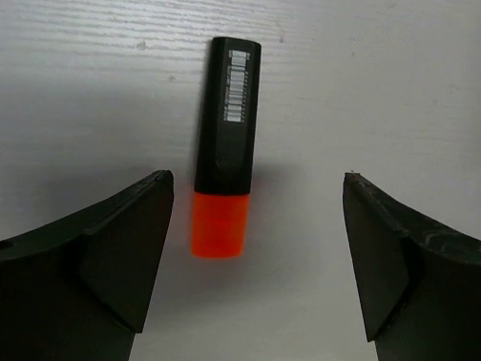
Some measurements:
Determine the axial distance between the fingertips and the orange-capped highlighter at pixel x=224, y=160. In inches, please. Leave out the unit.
0.8
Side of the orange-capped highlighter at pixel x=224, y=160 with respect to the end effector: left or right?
left
